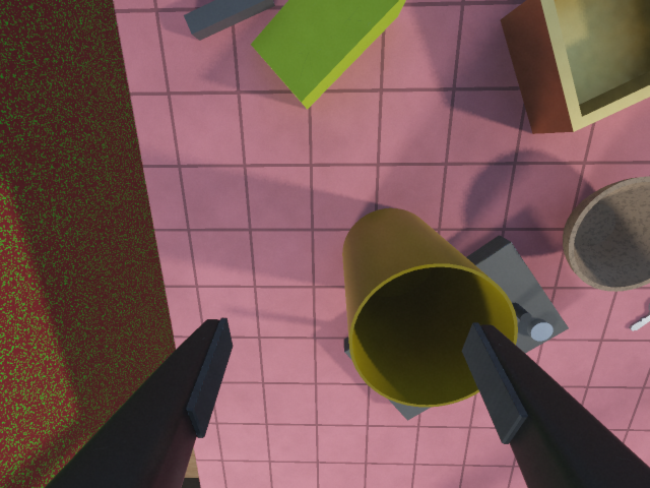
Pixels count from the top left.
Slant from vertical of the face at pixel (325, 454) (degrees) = 90
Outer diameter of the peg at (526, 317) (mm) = 9
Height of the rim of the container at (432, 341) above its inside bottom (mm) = 128
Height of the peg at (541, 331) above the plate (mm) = 6
